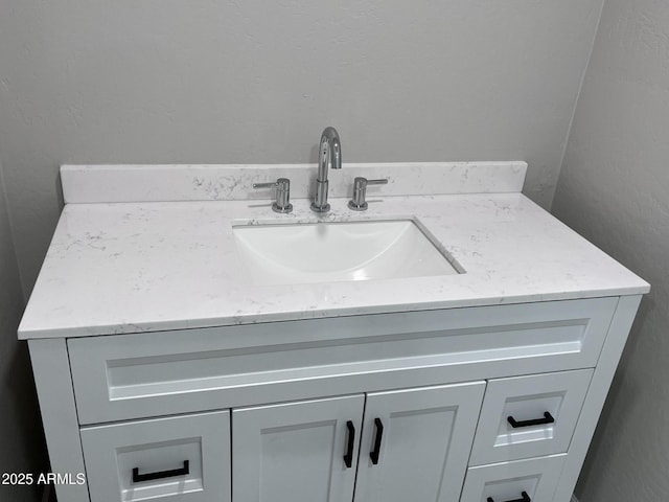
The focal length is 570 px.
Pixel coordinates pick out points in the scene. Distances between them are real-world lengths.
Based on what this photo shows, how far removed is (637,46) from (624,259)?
53cm

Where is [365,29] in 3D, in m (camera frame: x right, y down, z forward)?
(0.07, -0.53, 1.35)

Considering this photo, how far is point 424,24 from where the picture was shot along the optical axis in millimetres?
1385

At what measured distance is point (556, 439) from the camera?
134 cm

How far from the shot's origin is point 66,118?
1.28 meters

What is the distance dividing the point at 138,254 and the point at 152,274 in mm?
91

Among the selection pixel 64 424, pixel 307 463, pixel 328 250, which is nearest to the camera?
pixel 64 424

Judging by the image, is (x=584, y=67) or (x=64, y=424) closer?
(x=64, y=424)

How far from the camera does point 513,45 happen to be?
1.46 m

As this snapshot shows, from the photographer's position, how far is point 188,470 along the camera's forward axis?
1108 millimetres

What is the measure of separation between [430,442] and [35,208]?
3.49 feet

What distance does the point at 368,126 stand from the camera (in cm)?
145

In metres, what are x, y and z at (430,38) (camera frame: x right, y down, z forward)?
(0.24, -0.52, 1.40)

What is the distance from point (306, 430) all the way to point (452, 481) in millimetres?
393

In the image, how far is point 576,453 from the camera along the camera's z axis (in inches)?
54.3

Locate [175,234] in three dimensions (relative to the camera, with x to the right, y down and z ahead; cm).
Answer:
(-35, -4, 125)

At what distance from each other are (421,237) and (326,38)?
53 centimetres

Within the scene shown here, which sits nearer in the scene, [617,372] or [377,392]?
[377,392]

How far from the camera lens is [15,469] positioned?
4.32ft

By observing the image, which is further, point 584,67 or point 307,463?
point 584,67

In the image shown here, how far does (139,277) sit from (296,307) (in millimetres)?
312

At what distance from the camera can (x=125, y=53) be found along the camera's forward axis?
4.10 feet

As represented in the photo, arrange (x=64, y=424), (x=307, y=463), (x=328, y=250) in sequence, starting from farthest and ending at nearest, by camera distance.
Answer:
(x=328, y=250) → (x=307, y=463) → (x=64, y=424)
